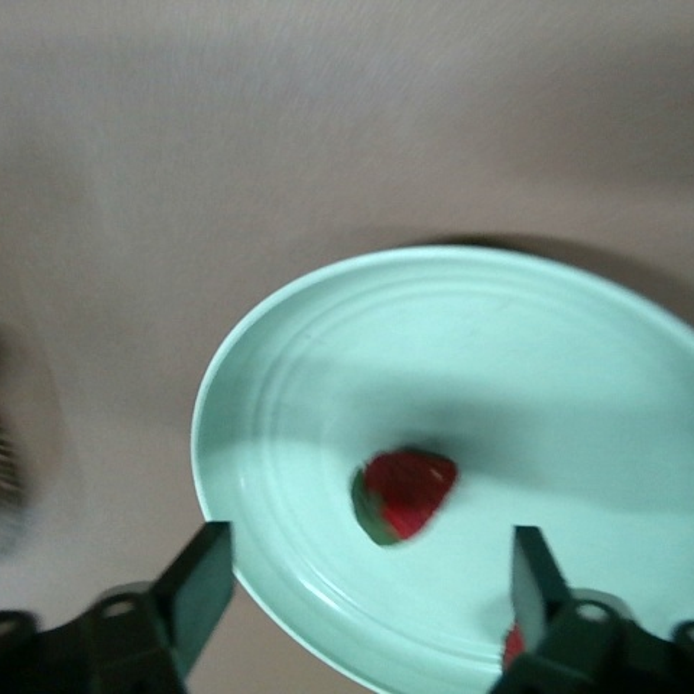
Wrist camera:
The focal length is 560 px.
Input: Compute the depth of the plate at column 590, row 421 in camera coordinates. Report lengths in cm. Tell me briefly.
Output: Roughly 17.8 centimeters.
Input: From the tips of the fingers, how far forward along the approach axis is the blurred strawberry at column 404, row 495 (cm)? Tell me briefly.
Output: 2.3 centimeters forward.
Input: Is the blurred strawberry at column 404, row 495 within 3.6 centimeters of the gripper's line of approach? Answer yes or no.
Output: yes
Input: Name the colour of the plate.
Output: pale mint green
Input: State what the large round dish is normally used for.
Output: serving or holding food
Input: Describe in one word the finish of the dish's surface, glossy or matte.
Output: glossy
